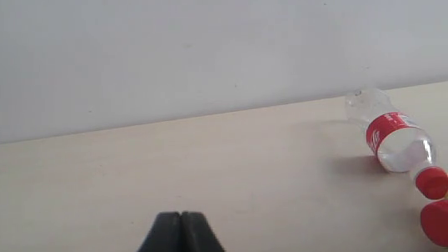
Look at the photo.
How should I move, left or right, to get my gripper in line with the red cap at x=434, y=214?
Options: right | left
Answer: right
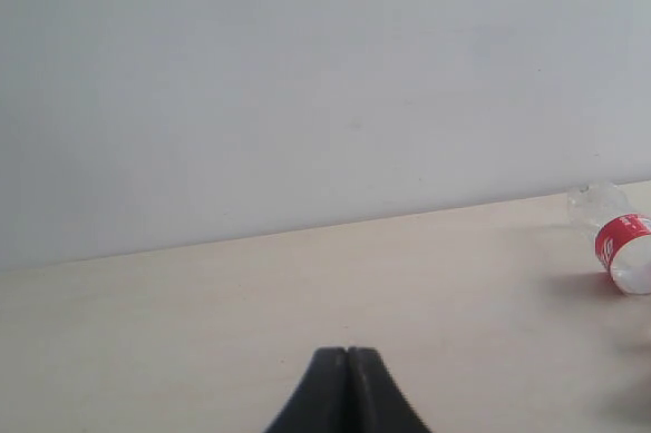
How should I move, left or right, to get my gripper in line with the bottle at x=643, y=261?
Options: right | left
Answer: right
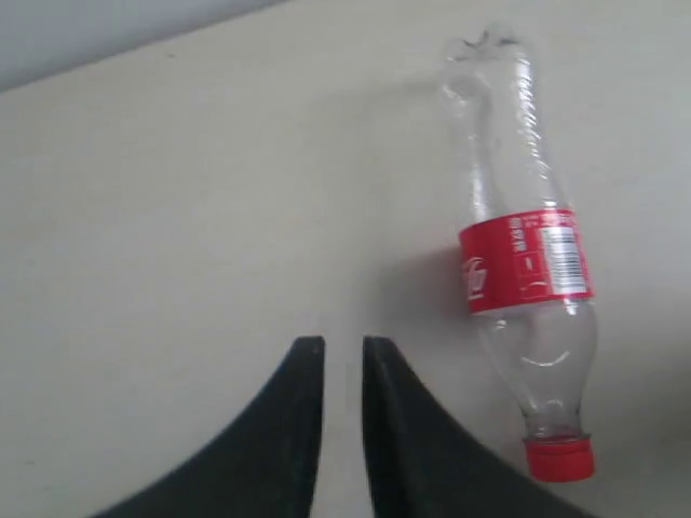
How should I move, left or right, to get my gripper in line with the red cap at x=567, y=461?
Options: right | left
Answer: right
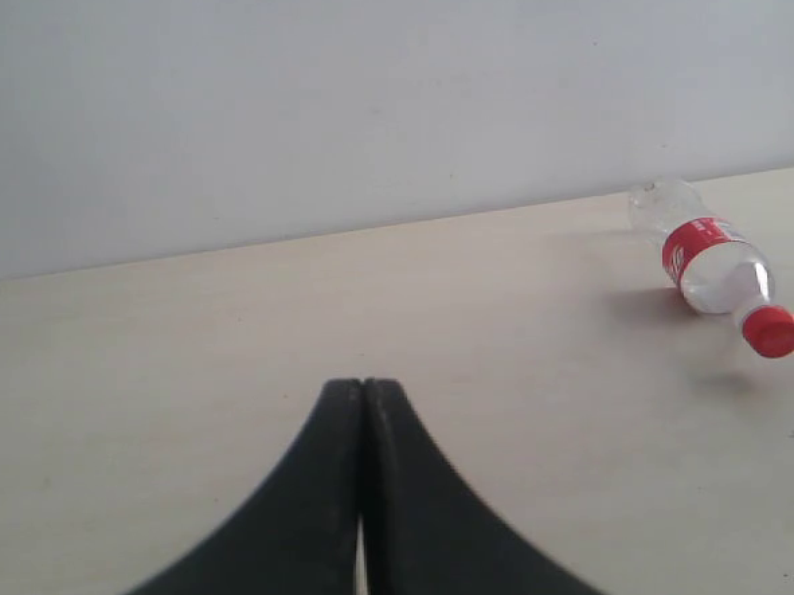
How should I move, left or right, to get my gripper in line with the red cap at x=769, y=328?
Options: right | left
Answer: right
